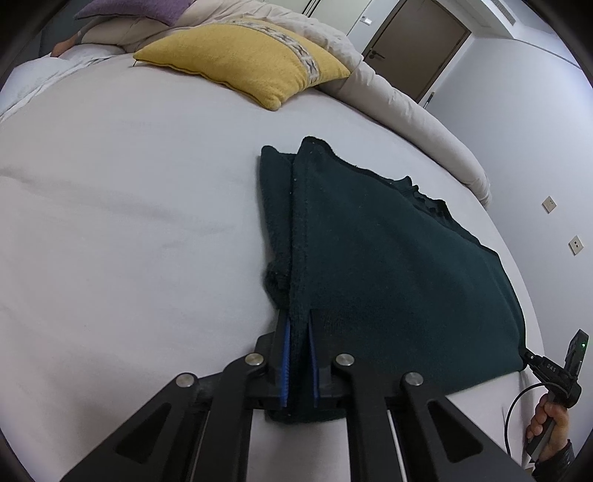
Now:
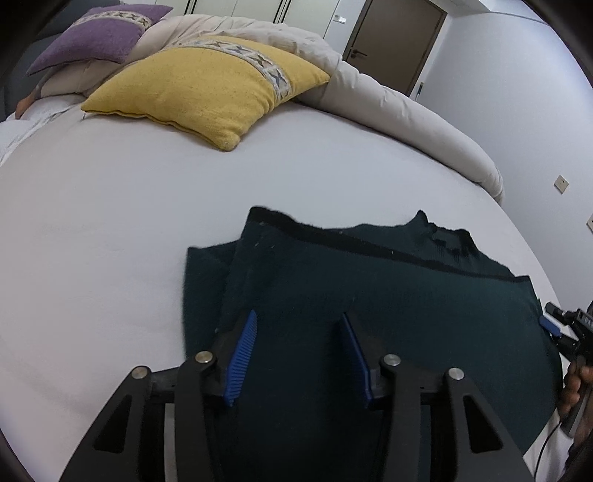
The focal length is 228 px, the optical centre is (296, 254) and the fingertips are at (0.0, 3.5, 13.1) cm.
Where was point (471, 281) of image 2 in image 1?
[448, 230]
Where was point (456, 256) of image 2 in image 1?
[432, 213]
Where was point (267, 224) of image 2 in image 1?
[316, 144]
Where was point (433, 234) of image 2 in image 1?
[416, 193]
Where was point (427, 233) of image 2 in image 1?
[412, 190]
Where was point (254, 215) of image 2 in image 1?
[307, 140]
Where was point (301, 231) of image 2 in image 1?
[335, 157]
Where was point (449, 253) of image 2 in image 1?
[427, 209]
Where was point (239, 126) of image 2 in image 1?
[282, 96]
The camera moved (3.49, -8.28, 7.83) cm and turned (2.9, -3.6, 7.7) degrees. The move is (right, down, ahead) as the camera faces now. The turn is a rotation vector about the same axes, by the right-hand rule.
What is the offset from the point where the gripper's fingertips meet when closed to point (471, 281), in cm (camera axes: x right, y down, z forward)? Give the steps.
In image 1: (448, 230)
Lens distortion: too large to triangulate
Depth by eye ≈ 19.2 cm
Right of the camera ≈ 18.9 cm
Down from the camera ≈ 2.9 cm
From the fingertips = (right, down, depth) − fingertips = (18.9, 2.9, 19.2) − (0.0, 3.5, 13.1) = (18.9, -0.6, 6.1) cm
If I closed now, would that point be between the fingertips? no
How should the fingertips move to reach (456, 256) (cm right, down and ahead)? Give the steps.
In image 1: (432, 213)
Lens distortion: too large to triangulate
Depth by eye ≈ 22.2 cm
Right of the camera ≈ 19.0 cm
Down from the camera ≈ 0.2 cm
From the fingertips = (right, down, depth) − fingertips = (19.0, 0.2, 22.2) − (0.0, 3.5, 13.1) = (19.0, -3.3, 9.1) cm
If I closed now, would that point be between the fingertips? no
